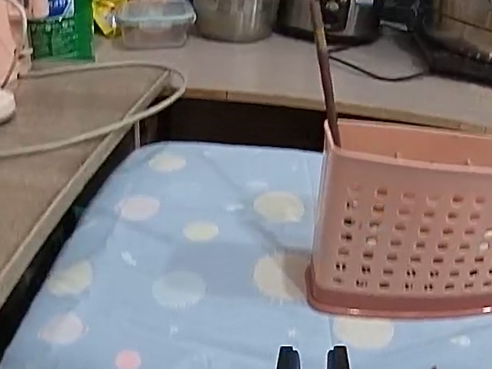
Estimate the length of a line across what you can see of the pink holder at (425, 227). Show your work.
True size ≈ 16.0 cm
Edge pixels: (416, 318), (437, 130)
Size in pixels = √((437 − 416)² + (318 − 130)²) = 189 px
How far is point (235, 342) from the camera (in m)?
0.363
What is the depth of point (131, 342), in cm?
34.8
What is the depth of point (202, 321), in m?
0.375
